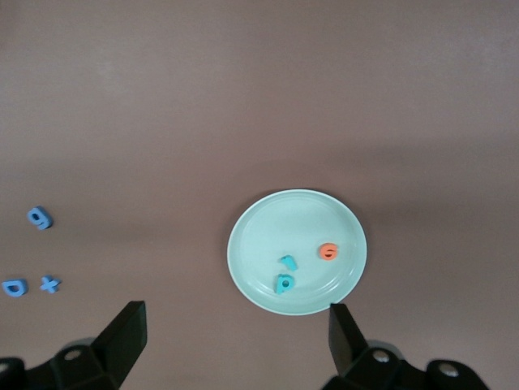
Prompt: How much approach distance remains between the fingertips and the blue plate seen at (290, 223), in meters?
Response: 0.292

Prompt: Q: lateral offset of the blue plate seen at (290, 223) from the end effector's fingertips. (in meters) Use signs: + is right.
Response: 0.056

